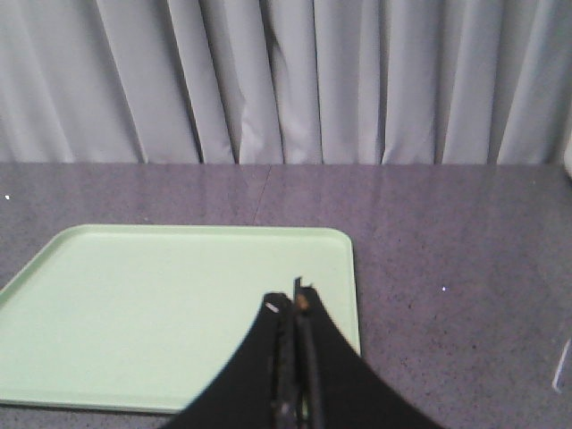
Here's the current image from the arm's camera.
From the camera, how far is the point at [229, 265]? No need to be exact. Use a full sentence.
Along the camera's viewing axis, the point at [229, 265] is 20 in out.
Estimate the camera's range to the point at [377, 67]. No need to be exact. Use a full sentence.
By my estimate, the point at [377, 67] is 27 in from the camera.
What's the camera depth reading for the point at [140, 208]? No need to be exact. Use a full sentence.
From where the picture was taken, the point at [140, 208] is about 26 in away.
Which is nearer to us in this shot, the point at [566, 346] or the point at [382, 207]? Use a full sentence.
Depth-wise, of the point at [566, 346] and the point at [382, 207], the nearer is the point at [566, 346].
